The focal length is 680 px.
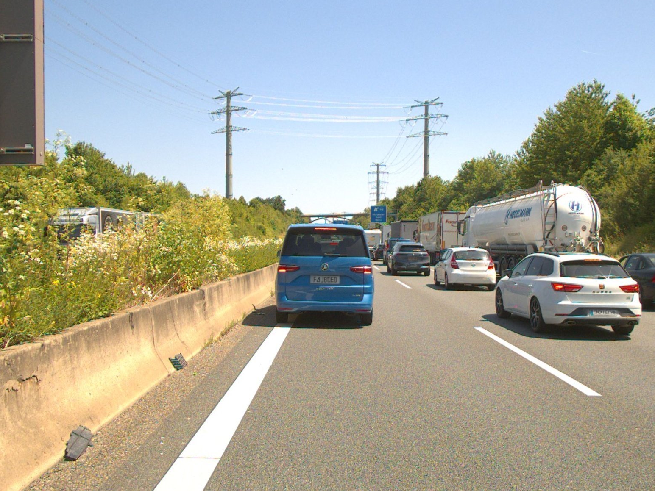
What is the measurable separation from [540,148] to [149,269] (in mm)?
64073

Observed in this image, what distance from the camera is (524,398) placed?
275 inches

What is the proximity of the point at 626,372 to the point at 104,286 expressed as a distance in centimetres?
631

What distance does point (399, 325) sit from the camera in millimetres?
13392

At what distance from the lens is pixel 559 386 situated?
756cm

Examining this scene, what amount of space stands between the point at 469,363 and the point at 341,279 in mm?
3953

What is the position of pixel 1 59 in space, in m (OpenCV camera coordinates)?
(-2.83, -1.53, 5.97)

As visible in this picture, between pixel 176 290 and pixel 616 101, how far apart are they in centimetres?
5822

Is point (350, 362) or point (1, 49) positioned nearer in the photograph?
point (1, 49)

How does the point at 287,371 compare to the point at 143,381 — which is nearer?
the point at 143,381

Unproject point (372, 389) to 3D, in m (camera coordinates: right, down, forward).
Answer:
(0.48, 1.45, 7.23)

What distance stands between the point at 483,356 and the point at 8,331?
6620 mm

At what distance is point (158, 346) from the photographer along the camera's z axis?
25.5 feet

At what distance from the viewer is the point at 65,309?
17.7ft

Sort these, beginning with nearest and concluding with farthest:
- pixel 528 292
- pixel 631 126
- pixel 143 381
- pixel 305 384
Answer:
pixel 143 381
pixel 305 384
pixel 528 292
pixel 631 126

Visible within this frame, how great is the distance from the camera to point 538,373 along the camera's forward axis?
8.35m

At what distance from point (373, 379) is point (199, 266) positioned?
161 inches

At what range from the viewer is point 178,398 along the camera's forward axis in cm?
689

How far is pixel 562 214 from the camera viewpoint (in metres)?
24.7

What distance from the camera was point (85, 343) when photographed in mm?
5687

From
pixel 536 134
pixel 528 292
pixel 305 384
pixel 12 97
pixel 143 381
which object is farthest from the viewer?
pixel 536 134

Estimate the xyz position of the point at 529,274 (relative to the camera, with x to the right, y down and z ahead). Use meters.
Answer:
(4.00, 0.55, 13.51)

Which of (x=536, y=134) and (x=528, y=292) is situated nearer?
(x=528, y=292)
